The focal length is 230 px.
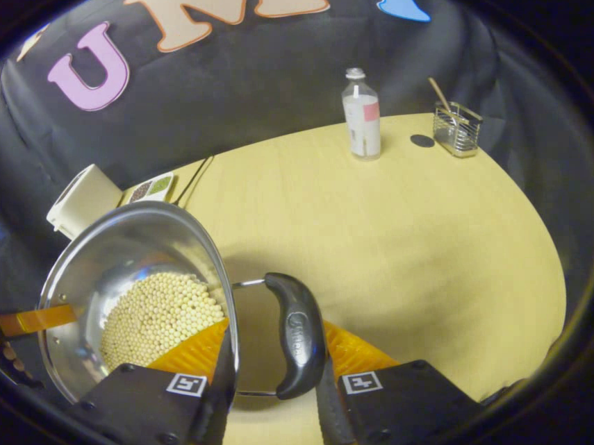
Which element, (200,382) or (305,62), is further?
(305,62)

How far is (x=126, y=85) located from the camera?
303mm

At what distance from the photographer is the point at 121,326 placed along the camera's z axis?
6.34 inches

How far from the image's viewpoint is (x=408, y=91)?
40.5cm

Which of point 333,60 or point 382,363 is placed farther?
point 333,60

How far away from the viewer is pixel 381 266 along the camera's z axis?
0.261 metres

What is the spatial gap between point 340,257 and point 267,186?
8.25 inches

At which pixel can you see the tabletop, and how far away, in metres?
[380,247], 0.278 metres

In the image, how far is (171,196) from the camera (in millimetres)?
469

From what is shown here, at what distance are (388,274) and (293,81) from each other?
1.478ft

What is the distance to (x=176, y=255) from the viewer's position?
18.5 cm

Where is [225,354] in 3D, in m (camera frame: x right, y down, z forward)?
(-0.032, 0.071, 0.084)

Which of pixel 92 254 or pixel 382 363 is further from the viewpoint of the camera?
pixel 92 254

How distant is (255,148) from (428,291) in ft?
1.589

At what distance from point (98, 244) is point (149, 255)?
2.60 inches

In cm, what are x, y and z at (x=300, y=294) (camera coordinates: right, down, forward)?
(0.2, 4.2, 10.9)

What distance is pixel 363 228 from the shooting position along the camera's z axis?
0.302 meters

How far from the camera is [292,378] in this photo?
0.077 meters
